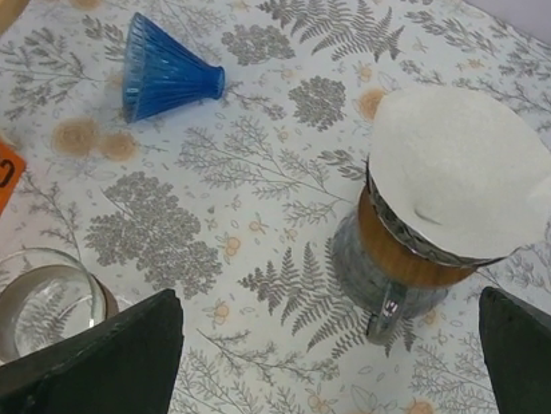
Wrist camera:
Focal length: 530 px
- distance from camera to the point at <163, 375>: 13.4 centimeters
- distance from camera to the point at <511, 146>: 29.6 centimeters
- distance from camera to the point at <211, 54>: 54.5 centimeters
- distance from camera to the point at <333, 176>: 49.3 centimeters
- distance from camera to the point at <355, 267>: 40.9 centimeters
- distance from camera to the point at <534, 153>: 29.0 centimeters
